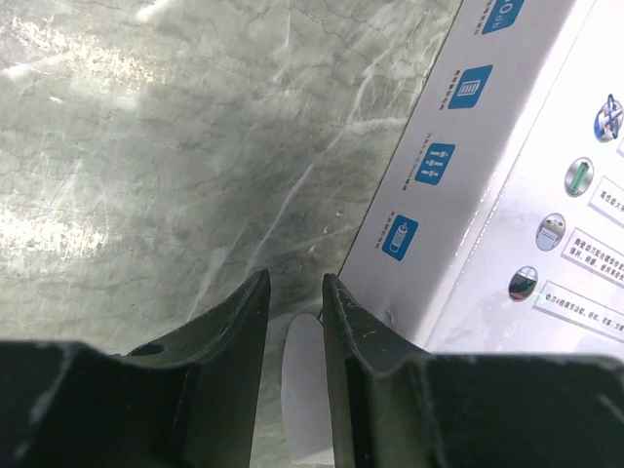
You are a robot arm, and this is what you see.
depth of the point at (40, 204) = 5.1 inches.
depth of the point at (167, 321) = 6.1 inches.
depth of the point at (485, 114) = 5.0 inches.
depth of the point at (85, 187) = 5.2 inches.
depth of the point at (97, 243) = 5.4 inches.
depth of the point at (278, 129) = 5.9 inches.
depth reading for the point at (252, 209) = 6.1 inches.
